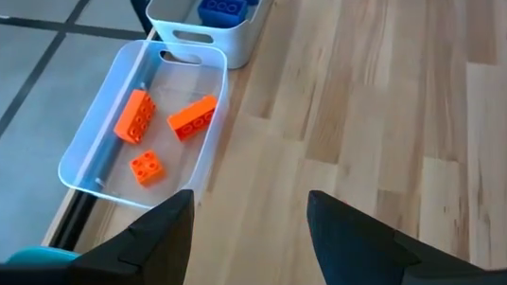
Suppose the image were accidentally flipped horizontally. Would the blue block at (222, 10) then show up to the left or right of the orange brick at (138, 111)?
left
Scanning this photo from top to bottom, which do you reach first, the blue block at (222, 10) or the orange brick at (138, 111)?
the blue block
Using pixel coordinates with the origin at the top-left corner, does the orange brick at (138, 111) have a larger x value than the blue block at (222, 10)?
no
